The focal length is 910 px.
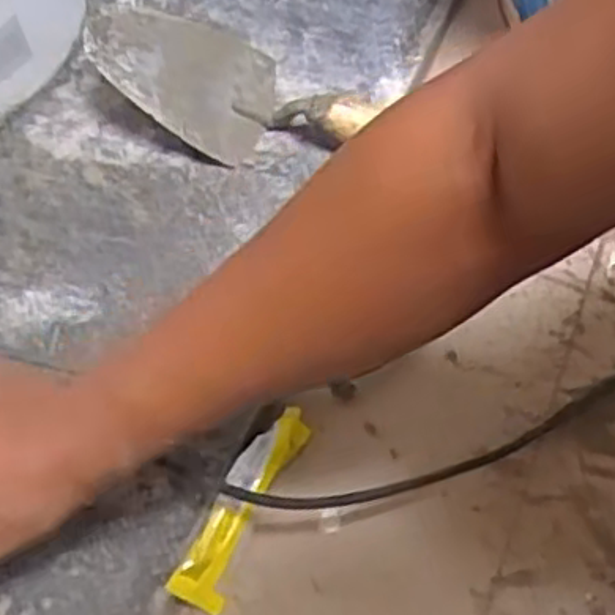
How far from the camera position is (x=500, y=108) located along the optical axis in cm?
31.4

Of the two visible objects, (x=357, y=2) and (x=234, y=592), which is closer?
(x=234, y=592)

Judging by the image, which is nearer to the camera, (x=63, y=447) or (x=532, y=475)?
(x=63, y=447)

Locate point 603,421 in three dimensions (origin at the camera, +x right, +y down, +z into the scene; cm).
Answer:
(18.1, 7.0, 54.9)

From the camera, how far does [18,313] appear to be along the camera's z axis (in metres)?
0.583

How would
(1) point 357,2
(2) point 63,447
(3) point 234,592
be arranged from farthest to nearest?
(1) point 357,2 → (3) point 234,592 → (2) point 63,447

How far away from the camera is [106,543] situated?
51.4cm

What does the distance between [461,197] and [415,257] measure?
3.0 centimetres

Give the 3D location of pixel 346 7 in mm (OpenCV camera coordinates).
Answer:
(30, -229, 690)

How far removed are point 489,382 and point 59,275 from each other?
283 millimetres

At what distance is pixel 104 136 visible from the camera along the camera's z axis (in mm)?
639

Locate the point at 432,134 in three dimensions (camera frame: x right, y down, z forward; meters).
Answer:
(0.047, -0.065, 0.337)

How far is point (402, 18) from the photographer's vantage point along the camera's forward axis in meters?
0.678

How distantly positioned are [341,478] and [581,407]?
0.153 m

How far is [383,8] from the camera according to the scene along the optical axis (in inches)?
26.86

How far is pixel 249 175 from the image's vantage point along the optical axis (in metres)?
0.616

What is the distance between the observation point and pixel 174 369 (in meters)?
0.395

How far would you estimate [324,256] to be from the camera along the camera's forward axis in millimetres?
362

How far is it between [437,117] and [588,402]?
28.1 centimetres

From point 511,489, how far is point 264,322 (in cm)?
23.6

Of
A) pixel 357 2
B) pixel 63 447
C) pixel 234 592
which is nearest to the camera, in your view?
pixel 63 447

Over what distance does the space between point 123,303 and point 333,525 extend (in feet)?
0.619
